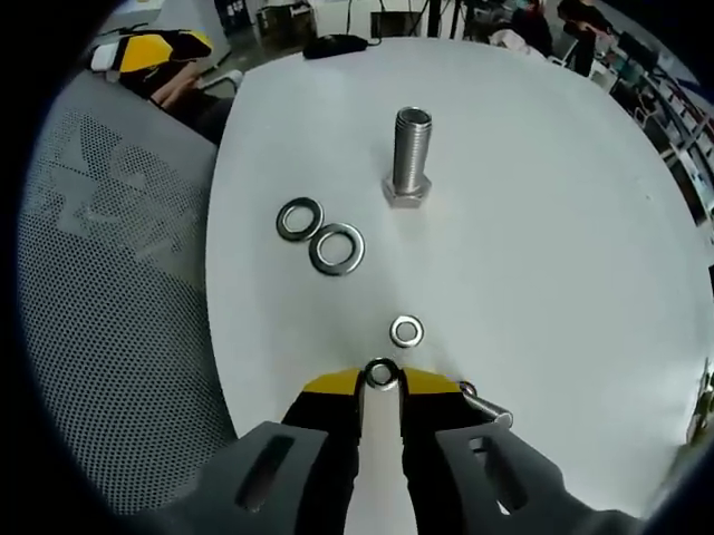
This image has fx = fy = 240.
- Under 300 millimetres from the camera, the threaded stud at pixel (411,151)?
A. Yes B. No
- A
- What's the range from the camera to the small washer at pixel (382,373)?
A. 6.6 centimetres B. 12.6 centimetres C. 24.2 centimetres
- B
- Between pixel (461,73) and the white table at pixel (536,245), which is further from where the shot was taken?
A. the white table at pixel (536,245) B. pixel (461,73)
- B
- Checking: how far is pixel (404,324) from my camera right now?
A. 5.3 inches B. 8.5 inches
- A
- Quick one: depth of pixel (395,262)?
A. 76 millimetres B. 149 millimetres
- B
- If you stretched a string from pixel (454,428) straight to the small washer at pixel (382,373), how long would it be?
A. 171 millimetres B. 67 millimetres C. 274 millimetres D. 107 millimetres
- B
